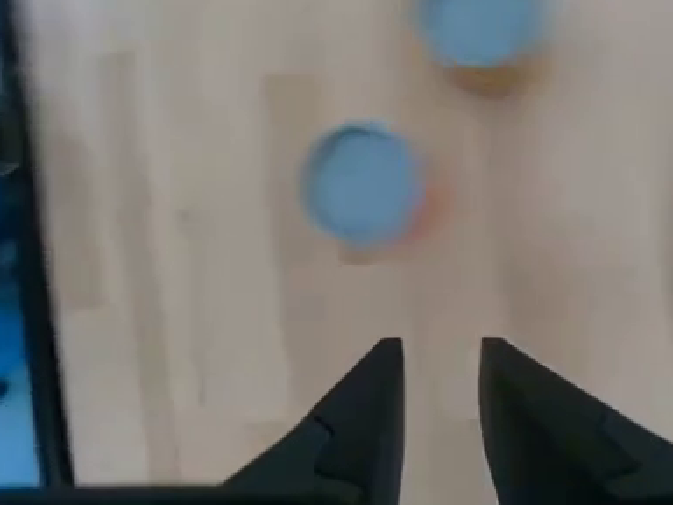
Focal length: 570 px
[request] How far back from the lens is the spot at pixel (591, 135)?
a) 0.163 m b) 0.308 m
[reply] b
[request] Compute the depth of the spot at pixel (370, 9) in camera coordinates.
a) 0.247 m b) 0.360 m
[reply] b
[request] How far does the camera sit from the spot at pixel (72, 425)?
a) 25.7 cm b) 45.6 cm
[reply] b
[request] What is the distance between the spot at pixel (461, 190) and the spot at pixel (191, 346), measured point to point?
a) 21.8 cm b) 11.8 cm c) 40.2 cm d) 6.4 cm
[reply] a
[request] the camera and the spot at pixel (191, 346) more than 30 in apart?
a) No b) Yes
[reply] a
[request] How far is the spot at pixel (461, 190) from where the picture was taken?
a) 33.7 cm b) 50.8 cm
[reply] a
